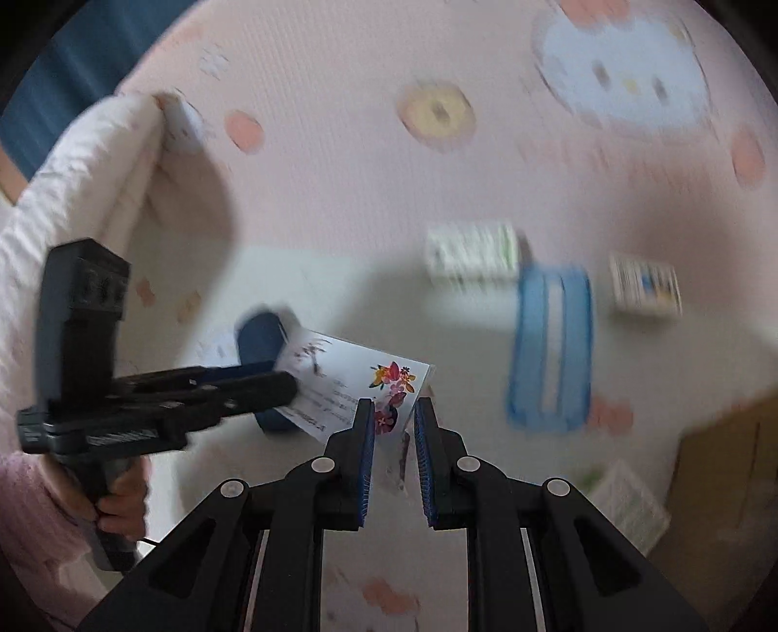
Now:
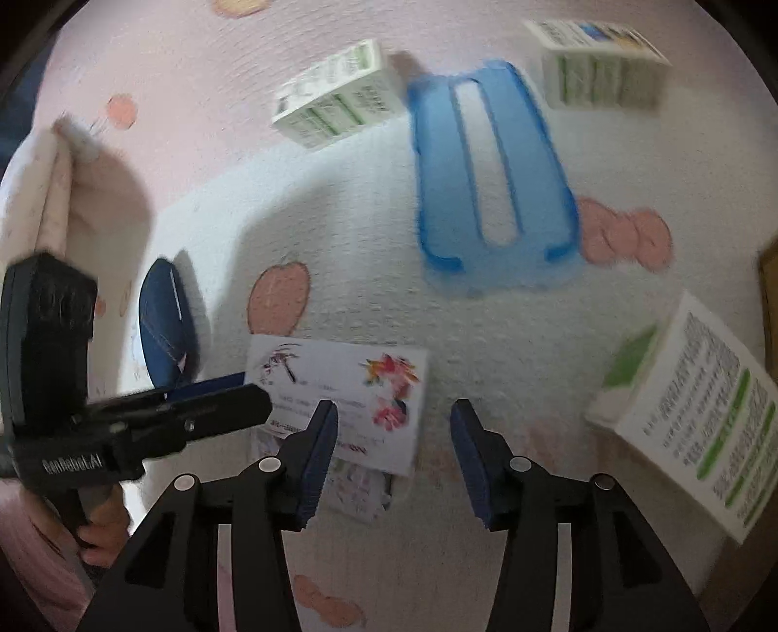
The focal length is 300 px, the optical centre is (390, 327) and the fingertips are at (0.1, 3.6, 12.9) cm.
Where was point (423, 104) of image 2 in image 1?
[526, 290]
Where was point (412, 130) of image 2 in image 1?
[516, 310]
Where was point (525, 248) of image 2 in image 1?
[558, 412]
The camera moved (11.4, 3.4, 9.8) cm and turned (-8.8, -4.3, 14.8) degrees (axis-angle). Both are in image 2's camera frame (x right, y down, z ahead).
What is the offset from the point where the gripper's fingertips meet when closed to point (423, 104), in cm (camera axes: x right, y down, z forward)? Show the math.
In image 1: (526, 290)
Lens distortion: too large to triangulate
Depth by eye: about 14.2 cm
Right of the camera: about 2.0 cm
Down from the camera: about -13.3 cm
Offset = (right, down, depth) - fingertips = (2.0, -13.3, 14.2) - (0.1, 3.6, 12.9) = (1.9, -16.9, 1.3) cm
Between the fingers? no
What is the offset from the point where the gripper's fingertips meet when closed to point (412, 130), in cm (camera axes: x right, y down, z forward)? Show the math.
In image 1: (516, 310)
Lens distortion: too large to triangulate
Depth by eye: about 14.4 cm
Right of the camera: about 1.3 cm
Down from the camera: about -11.2 cm
Offset = (right, down, depth) - fingertips = (1.3, -11.2, 14.4) - (0.1, 3.6, 12.9) = (1.2, -14.8, 1.5) cm
Between the fingers? no
